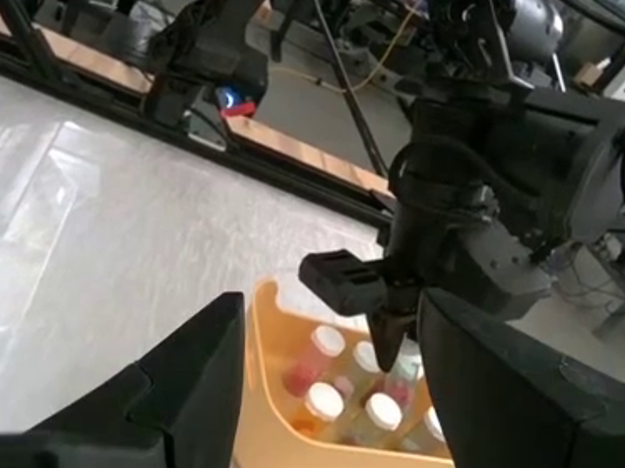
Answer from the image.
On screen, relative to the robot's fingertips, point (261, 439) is lower.
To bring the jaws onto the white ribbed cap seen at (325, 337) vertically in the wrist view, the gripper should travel 170 millimetres down.
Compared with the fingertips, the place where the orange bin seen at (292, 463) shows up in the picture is lower.
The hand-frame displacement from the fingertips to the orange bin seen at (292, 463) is 10 millimetres to the left, 197 millimetres down and 167 millimetres forward.
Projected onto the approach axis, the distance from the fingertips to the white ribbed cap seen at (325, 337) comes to 269 millimetres.
